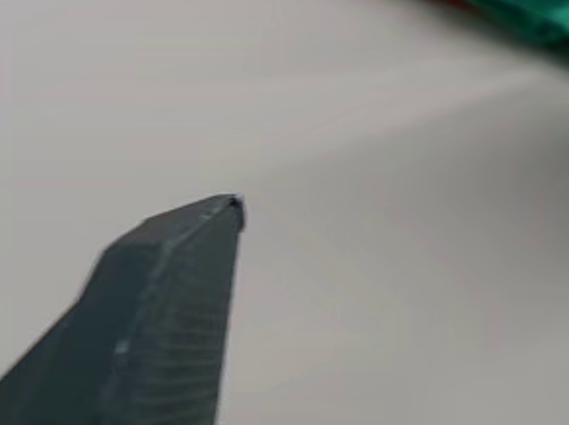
**please estimate depth for the point at (177, 303)
a: 3.3 cm
b: 2.1 cm
c: 7.7 cm
d: 5.0 cm**
c

**Would the point at (515, 146) be farther from the viewpoint than the point at (84, 321)?
a: No
b: Yes**
b

**What's the camera's distance to the point at (100, 344)?
a: 6.6 cm
b: 12.5 cm**
a

**Find the distance between the point at (315, 6) and the camera.
a: 17.3 cm
b: 75.6 cm
c: 158.2 cm
d: 36.1 cm**
d

